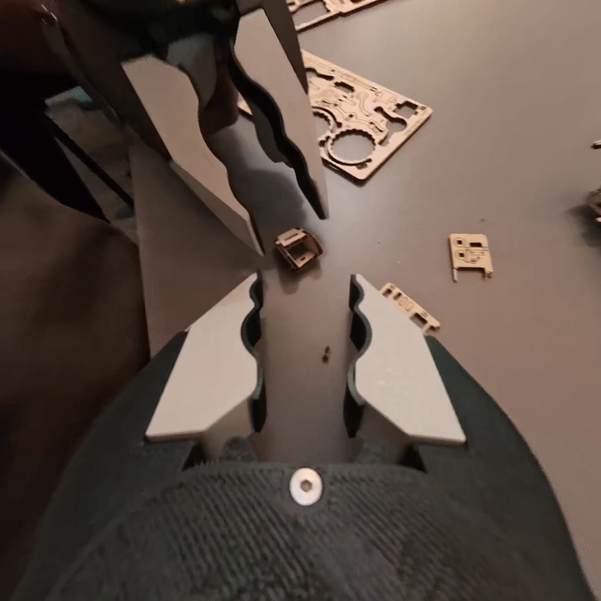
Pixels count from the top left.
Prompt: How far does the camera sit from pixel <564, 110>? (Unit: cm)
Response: 19.7 centimetres

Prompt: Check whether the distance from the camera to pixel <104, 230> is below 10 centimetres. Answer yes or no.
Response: No

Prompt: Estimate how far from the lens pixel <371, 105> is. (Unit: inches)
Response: 8.5 inches

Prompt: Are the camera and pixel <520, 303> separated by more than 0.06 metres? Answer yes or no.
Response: Yes

